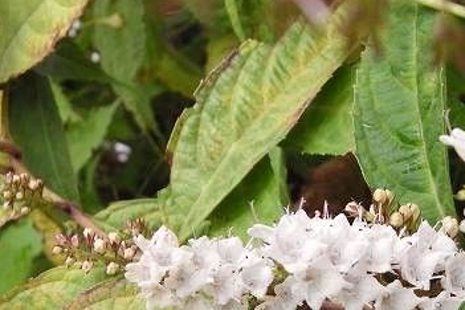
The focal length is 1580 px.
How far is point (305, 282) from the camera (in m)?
0.30
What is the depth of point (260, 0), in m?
0.39
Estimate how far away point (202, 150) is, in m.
0.36
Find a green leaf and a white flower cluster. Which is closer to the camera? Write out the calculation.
Green leaf: pixel (248, 114), depth ≈ 35.7 cm
White flower cluster: pixel (309, 270), depth ≈ 30.0 cm
Compare the depths: 30.0 < 35.7
Closer to the camera: white flower cluster
